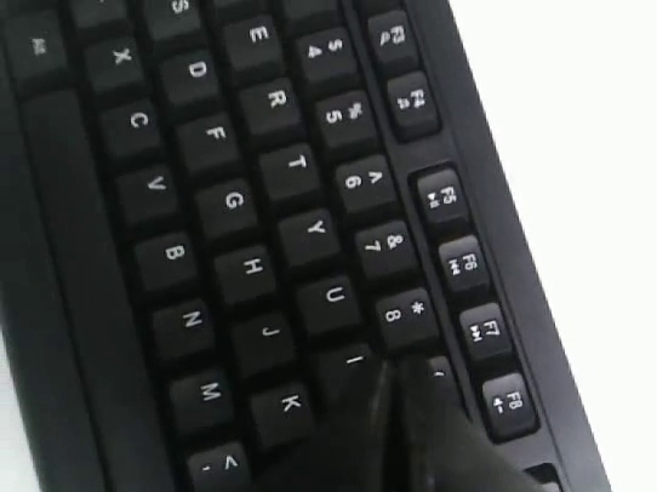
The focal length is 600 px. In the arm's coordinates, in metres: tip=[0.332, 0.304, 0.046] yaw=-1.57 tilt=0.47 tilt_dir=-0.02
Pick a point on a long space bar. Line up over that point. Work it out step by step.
Long space bar: at (119, 390)
Going straight down, the gripper lands at: (388, 411)
Gap right in the image ≈ -0.070 m
Gap up in the image ≈ 0.004 m
Image right, in the arm's axes = (cos(yaw), sin(yaw)) = (cos(-1.57), sin(-1.57)) = (0.001, -1.000)
Image up, in the arm's axes = (-sin(yaw), cos(yaw)) = (1.000, 0.001)
Move = gap right × image right + gap up × image up = -0.070 × (0.001, -1.000) + 0.004 × (1.000, 0.001) = (0.004, 0.070) m
Target = tip + move = (0.332, 0.304) + (0.004, 0.070) = (0.336, 0.374) m
Distance to move = √(0.004² + 0.070²) = 0.070 m
Lined up already (within 0.02 m)? 0.070 ≥ 0.02, so no
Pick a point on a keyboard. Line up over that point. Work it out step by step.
Keyboard: at (257, 205)
Going straight down, the gripper lands at: (388, 411)
Gap right in the image ≈ -0.037 m
Gap up in the image ≈ 0.054 m
Image right, in the arm's axes = (cos(yaw), sin(yaw)) = (cos(-1.57), sin(-1.57)) = (0.001, -1.000)
Image up, in the arm's axes = (-sin(yaw), cos(yaw)) = (1.000, 0.001)
Move = gap right × image right + gap up × image up = -0.037 × (0.001, -1.000) + 0.054 × (1.000, 0.001) = (0.054, 0.037) m
Target = tip + move = (0.332, 0.304) + (0.054, 0.037) = (0.386, 0.341) m
Distance to move = √(0.054² + 0.037²) = 0.065 m
Lined up already (within 0.02 m)? 0.065 ≥ 0.02, so no
